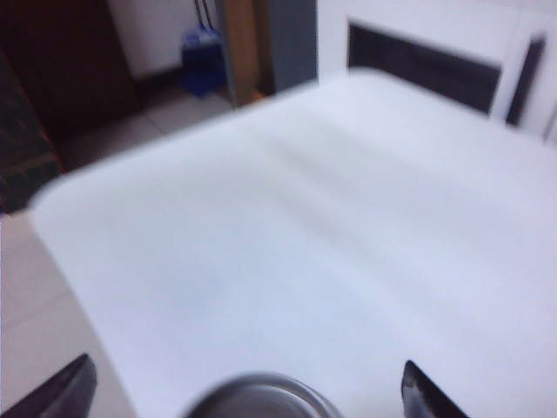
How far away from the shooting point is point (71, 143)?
6.522ft

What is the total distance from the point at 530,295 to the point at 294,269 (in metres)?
0.17

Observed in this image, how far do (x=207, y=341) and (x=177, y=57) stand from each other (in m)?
2.26

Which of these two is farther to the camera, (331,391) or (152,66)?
(152,66)

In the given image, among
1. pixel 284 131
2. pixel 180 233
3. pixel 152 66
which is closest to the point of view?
pixel 180 233

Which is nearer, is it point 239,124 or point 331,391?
point 331,391

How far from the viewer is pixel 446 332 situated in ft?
0.86

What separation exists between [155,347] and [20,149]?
1.41 m

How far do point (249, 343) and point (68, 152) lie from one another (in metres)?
1.98

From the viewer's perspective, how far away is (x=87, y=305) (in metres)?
0.30

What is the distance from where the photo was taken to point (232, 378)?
0.25m

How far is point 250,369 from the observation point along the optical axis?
253 millimetres

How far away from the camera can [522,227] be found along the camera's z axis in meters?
0.33

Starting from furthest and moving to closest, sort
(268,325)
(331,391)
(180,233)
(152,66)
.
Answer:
1. (152,66)
2. (180,233)
3. (268,325)
4. (331,391)

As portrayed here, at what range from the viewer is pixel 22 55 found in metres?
1.70

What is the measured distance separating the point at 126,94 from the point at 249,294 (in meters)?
2.08

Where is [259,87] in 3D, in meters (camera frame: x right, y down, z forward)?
(-0.117, -0.595, 1.960)

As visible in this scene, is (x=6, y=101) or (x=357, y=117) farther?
(x=6, y=101)

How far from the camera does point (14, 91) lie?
1276 mm

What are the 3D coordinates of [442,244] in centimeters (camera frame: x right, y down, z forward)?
(12.7, 2.9, 31.8)

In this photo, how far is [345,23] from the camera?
0.61m

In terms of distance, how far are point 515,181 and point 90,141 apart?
202.8cm

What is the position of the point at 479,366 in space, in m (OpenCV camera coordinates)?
(0.120, 0.097, 0.243)
